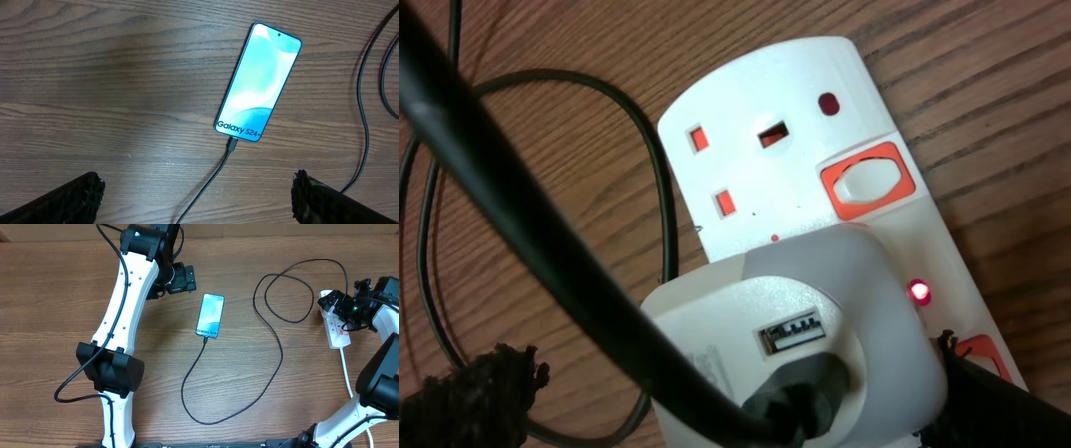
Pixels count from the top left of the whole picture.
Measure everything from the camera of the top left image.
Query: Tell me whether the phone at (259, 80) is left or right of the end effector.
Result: Right.
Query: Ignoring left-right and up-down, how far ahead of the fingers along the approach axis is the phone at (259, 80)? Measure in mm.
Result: Approximately 206 mm.
